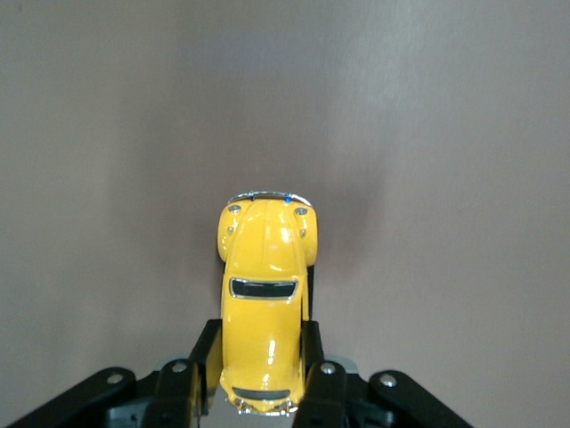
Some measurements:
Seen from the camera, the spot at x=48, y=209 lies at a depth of 17.4 cm.
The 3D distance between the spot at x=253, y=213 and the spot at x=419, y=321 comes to 10.2 cm.
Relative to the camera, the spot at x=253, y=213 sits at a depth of 14.7 cm.
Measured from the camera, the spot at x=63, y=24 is 16.7 cm away.
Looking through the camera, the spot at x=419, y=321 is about 17.5 cm away.
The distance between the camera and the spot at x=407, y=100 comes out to 16.6 cm.
